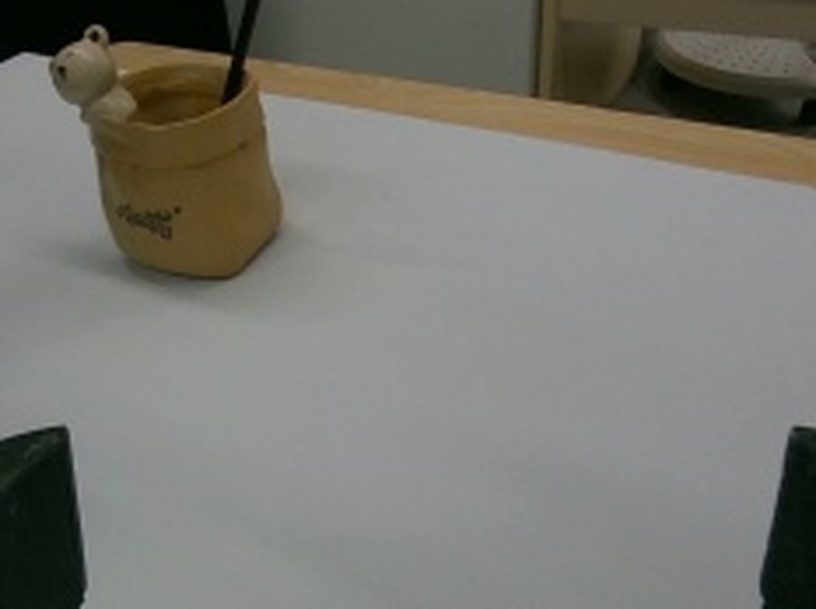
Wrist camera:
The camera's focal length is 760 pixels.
Q: What gripper opening do I need for the tan cup?
A: Around 8 centimetres, I'd say.
Q: Distance of the tan cup from the lens?
A: The depth is 33 centimetres.
